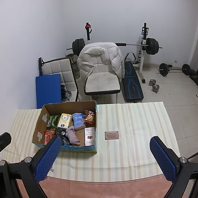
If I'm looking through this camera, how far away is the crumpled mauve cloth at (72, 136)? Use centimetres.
About 51.6 centimetres
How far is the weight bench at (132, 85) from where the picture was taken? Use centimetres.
About 166.3 centimetres
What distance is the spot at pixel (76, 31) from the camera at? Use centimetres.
About 174.7 centimetres
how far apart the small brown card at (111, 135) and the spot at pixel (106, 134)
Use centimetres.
About 2.7 centimetres
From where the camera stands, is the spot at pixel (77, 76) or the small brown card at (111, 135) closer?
The small brown card at (111, 135)
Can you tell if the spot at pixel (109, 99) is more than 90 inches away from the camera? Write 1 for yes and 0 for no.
0
